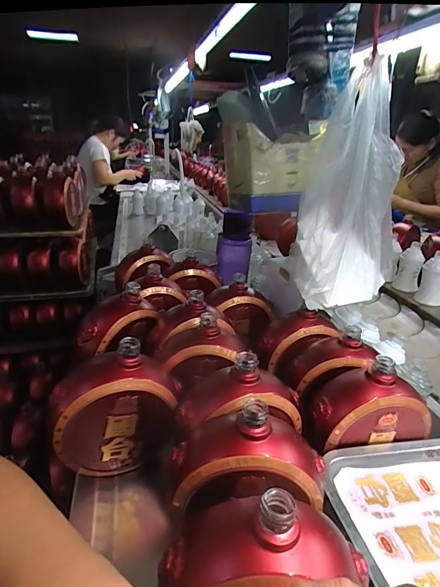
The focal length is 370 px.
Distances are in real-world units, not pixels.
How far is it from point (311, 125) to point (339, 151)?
109 millimetres

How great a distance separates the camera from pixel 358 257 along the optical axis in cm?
53.1

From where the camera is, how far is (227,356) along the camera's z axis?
450 mm

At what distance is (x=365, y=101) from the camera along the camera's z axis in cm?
47.0

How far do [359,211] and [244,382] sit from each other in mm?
289

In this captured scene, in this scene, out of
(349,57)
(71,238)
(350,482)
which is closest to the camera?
(350,482)

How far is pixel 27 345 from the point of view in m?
1.087

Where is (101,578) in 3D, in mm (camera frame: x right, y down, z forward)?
(-59, 143, 184)

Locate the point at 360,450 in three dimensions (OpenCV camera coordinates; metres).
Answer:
(0.151, 0.169, 0.392)

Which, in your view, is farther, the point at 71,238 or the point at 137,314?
the point at 71,238

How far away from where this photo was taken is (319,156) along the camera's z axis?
524 mm

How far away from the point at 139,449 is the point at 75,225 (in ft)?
2.435

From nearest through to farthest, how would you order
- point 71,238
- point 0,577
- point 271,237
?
point 0,577 → point 71,238 → point 271,237

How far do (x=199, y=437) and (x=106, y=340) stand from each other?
0.221m

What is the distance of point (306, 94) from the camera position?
2.059ft

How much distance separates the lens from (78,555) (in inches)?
7.70

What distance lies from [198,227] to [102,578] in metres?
1.082

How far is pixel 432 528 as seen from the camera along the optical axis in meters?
0.337

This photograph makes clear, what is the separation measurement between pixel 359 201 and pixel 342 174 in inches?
1.72

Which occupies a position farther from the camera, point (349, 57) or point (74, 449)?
point (349, 57)

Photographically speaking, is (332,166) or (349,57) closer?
(332,166)

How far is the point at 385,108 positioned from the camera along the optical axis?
49.1cm

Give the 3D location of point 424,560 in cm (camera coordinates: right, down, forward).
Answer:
(17.1, 22.4, 30.6)
